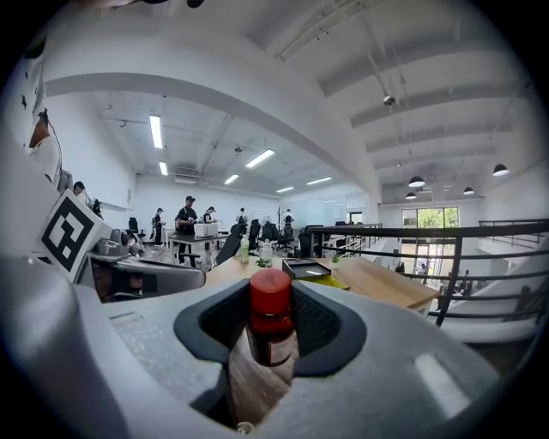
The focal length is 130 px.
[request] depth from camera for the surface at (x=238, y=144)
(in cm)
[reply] 365.7
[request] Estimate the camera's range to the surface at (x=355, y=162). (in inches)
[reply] 108.0
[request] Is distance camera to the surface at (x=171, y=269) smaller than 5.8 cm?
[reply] No.
